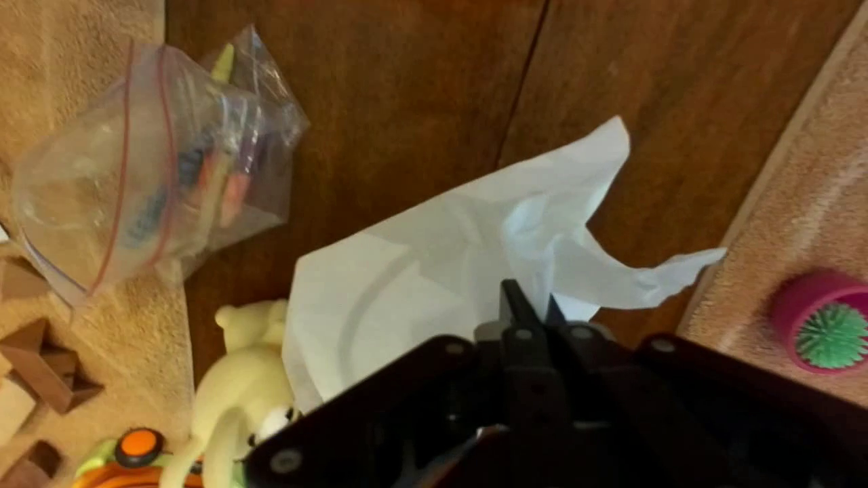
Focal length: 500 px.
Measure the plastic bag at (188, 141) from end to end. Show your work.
True span ~ 13.7 cm
Endpoints: (21, 230), (288, 89)
Span in the image = sqrt((288 - 21)**2 + (230 - 89)**2) = 302 px
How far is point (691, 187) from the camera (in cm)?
27.8
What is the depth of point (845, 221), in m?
0.281
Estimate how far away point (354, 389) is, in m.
0.105
